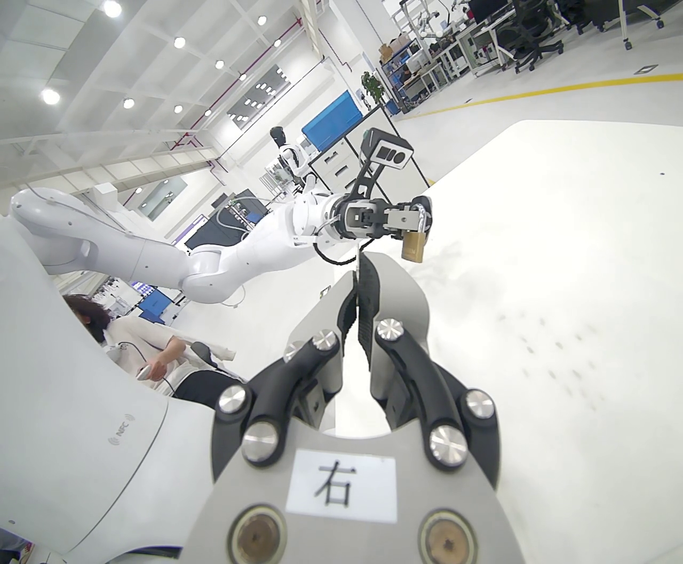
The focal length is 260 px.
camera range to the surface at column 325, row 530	0.055 m
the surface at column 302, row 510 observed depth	0.058 m
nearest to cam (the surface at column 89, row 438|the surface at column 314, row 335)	the surface at column 314, row 335
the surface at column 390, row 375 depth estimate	0.096 m
